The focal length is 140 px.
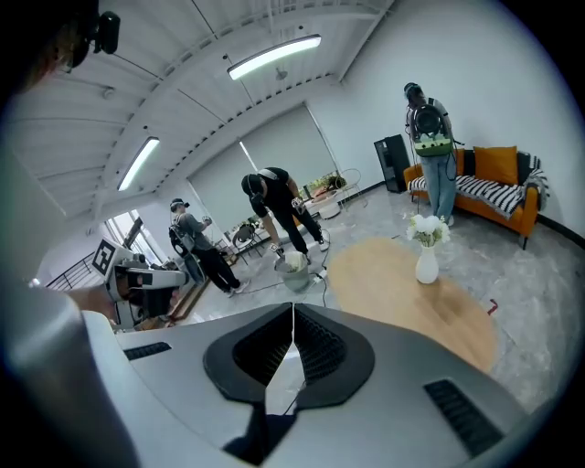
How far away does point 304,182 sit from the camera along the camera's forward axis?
316.6cm

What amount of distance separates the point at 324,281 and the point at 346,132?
3.153 m

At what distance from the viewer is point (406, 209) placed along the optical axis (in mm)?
1683

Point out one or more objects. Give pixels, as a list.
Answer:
- vase (428, 263)

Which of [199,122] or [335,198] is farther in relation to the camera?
[335,198]

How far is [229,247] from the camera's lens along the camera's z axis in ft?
11.339

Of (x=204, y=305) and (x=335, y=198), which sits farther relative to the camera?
(x=335, y=198)

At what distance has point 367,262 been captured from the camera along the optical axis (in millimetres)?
750

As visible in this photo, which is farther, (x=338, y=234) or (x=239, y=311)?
(x=338, y=234)

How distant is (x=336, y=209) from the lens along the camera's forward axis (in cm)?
272.1

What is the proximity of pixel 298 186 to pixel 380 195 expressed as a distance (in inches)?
73.25

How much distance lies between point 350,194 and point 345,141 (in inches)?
48.76

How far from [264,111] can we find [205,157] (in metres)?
1.715

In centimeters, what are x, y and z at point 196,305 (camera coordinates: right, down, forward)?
(-196.0, 138.8, 230.4)

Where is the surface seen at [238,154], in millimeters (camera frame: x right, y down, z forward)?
(-1286, -1973, 2850)

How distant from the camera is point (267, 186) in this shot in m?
1.273

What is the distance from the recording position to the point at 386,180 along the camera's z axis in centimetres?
237.2

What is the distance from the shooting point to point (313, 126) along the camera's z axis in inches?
103.26
